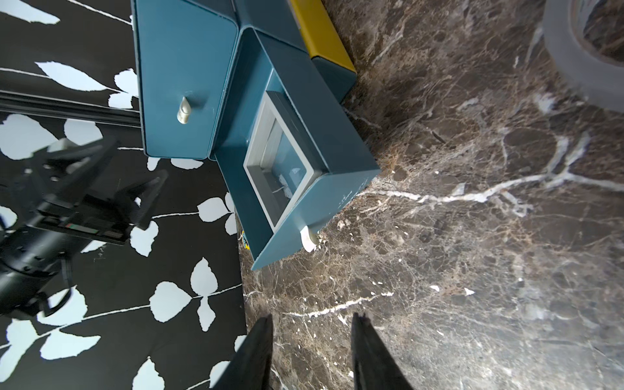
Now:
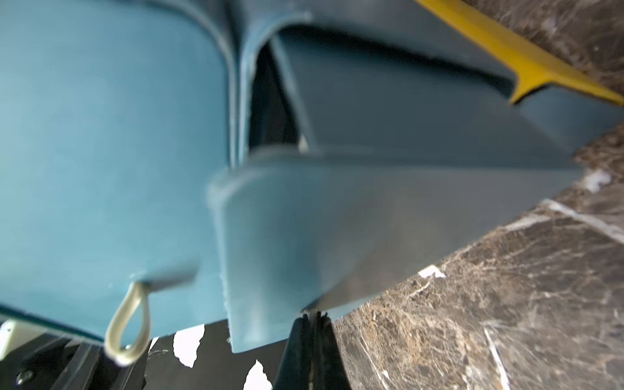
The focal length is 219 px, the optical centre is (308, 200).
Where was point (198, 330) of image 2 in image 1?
[152, 229]
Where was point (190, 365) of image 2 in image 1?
[146, 254]
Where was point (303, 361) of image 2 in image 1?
on the gripper
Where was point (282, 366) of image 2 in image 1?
on the gripper
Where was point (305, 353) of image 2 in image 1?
on the gripper
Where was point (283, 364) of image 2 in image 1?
on the gripper
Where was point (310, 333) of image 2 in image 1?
on the gripper
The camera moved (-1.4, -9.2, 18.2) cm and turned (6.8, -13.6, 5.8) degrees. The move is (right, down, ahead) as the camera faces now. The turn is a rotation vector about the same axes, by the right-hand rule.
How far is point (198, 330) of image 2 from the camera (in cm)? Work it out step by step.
In image 1: (152, 229)
Lens distortion: small, but non-square pixels can throw off triangulation
Depth by eye ≈ 51.8 cm
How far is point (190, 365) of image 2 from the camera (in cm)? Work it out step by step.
In image 1: (146, 254)
Lens distortion: small, but non-square pixels can throw off triangulation
Depth by eye ≈ 49.2 cm
